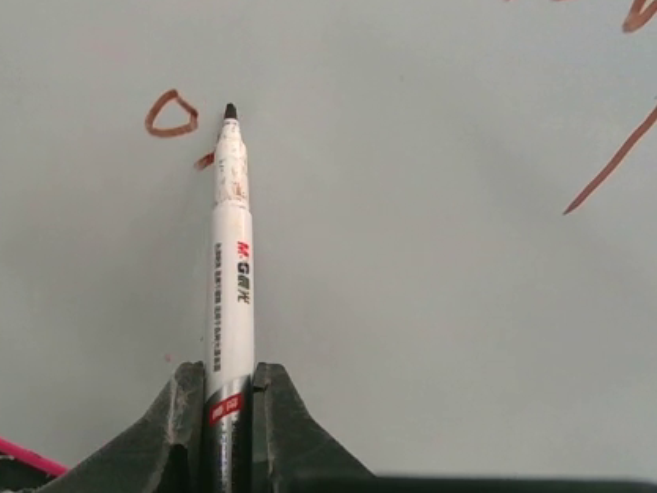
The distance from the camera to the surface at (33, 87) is 187 millimeters.
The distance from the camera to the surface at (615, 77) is 166 millimeters.
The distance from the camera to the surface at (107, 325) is 213 millimeters.
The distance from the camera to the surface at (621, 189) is 175 millimeters.
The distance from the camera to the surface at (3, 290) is 214 millimeters.
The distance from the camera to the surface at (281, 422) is 101 millimeters.
